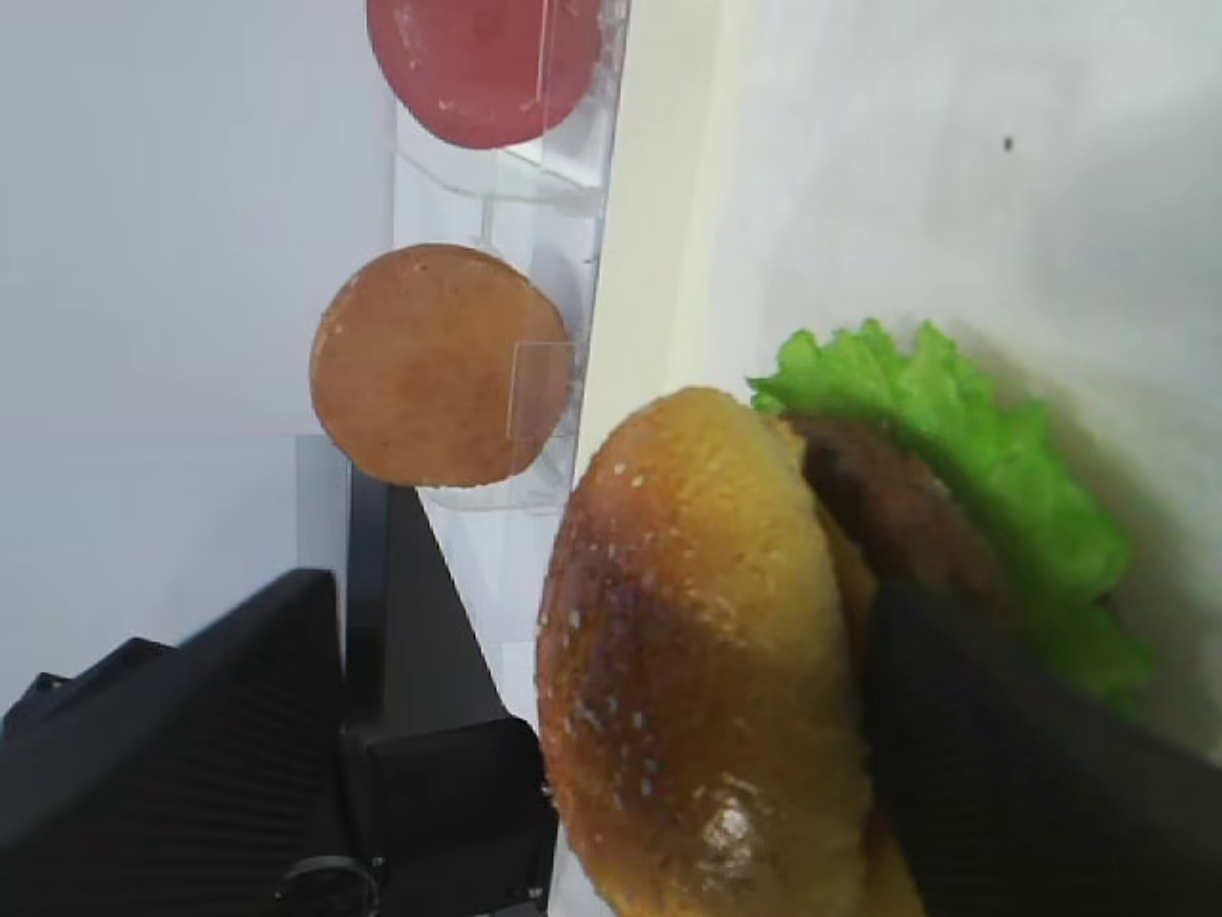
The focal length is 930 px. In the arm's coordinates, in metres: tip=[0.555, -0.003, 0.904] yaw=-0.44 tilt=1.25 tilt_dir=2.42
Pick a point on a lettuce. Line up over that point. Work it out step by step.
Lettuce: pixel (1062, 553)
Going straight down, the gripper lands at: (684, 613)
Error right in the image ≈ 0.013 m
Error up in the image ≈ 0.007 m
Image right, in the arm's axes = (cos(yaw), sin(yaw)) = (cos(-0.44), sin(-0.44)) = (0.905, -0.426)
Image up, in the arm's axes = (-sin(yaw), cos(yaw)) = (0.426, 0.905)
Move = error right × image right + error up × image up = 0.013 × (0.905, -0.426) + 0.007 × (0.426, 0.905) = (0.015, 0.001) m
New position = tip + move = (0.555, -0.003) + (0.015, 0.001) = (0.570, -0.002) m
Length of the move = √(0.015² + 0.001²) = 0.015 m
Lined up to begin with (within 0.02 m)? 0.015 < 0.02, so yes
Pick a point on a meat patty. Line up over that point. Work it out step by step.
Meat patty: pixel (913, 535)
Going straight down, the gripper lands at: (684, 613)
Error right in the image ≈ 0.002 m
Error up in the image ≈ 0.009 m
Image right, in the arm's axes = (cos(yaw), sin(yaw)) = (cos(-0.44), sin(-0.44)) = (0.905, -0.426)
Image up, in the arm's axes = (-sin(yaw), cos(yaw)) = (0.426, 0.905)
Move = error right × image right + error up × image up = 0.002 × (0.905, -0.426) + 0.009 × (0.426, 0.905) = (0.006, 0.007) m
New position = tip + move = (0.555, -0.003) + (0.006, 0.007) = (0.561, 0.004) m
Length of the move = √(0.006² + 0.007²) = 0.009 m
Lined up to begin with (within 0.02 m)? 0.009 < 0.02, so yes
